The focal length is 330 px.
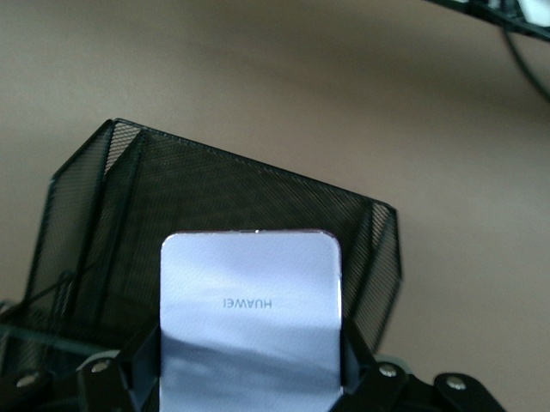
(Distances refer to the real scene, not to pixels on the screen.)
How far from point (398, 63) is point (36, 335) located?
377 millimetres

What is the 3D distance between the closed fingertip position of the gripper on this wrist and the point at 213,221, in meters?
0.192

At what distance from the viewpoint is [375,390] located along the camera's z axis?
9.8 centimetres

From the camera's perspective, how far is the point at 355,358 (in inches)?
4.65

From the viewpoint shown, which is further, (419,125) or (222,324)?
(419,125)

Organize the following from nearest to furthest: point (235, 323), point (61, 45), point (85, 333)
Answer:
point (235, 323) < point (85, 333) < point (61, 45)

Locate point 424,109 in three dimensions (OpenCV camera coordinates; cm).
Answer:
(15.3, -10.2, 34.4)

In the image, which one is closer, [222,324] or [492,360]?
[222,324]

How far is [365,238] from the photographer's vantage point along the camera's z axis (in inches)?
13.69

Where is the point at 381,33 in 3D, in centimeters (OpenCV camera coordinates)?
(10.6, -17.5, 33.2)

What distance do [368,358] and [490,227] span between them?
1.052 ft

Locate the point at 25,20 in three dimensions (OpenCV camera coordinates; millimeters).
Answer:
(-237, -177, 312)

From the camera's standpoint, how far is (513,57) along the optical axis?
0.343m

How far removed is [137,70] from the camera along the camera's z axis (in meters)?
0.323

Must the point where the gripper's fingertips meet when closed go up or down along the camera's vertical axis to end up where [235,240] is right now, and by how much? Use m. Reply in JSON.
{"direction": "up", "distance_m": 0.046}

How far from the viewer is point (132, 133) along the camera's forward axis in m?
0.322

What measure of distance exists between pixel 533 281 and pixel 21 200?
55.7 centimetres

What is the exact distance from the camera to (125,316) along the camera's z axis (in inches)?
13.40

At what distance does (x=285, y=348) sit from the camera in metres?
0.136

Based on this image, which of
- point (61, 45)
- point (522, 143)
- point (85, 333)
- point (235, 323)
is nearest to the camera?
point (235, 323)

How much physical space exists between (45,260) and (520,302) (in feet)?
1.529

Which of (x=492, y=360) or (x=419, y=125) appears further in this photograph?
(x=492, y=360)

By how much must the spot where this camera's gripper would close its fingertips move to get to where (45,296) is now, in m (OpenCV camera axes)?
(-0.151, 0.002, 0.065)

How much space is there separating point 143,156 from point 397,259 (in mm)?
253

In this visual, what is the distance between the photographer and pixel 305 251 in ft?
0.451

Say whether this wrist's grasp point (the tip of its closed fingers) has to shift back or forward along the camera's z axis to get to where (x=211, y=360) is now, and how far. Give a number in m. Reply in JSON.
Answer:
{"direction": "back", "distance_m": 0.028}

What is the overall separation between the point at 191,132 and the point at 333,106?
0.478 feet
